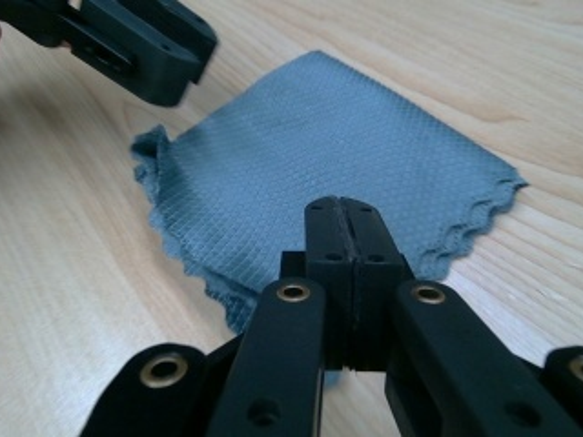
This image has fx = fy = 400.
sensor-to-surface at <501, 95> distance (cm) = 18.8
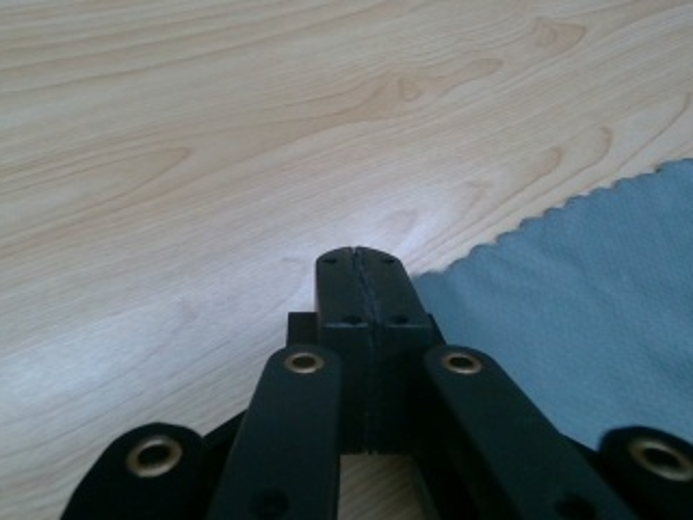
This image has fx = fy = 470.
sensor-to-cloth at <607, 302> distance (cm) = 18.8
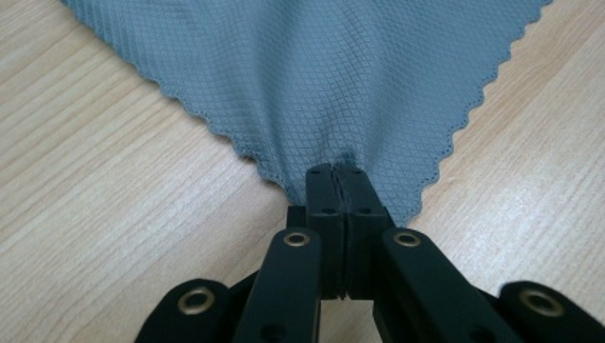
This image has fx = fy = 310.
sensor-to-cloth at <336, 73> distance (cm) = 13.3
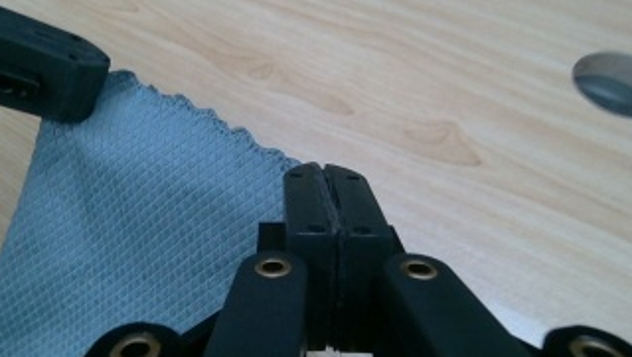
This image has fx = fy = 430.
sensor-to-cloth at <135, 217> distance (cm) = 11.6
